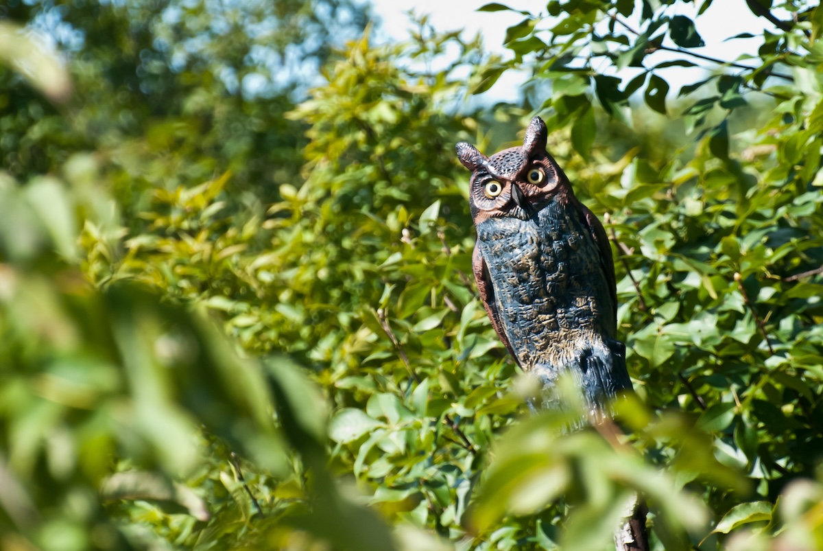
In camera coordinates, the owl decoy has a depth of 1.46 meters.
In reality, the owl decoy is 0.17 meters wide.
